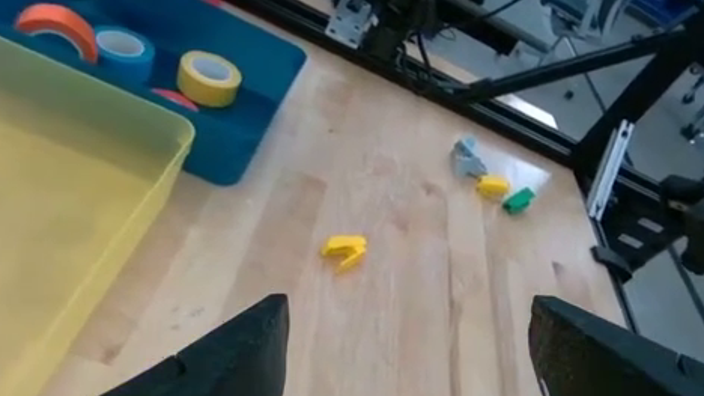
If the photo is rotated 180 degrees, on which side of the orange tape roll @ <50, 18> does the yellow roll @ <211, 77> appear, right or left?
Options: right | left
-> left
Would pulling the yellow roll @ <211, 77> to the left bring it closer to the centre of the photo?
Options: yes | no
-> no
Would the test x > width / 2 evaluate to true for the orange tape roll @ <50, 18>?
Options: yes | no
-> no
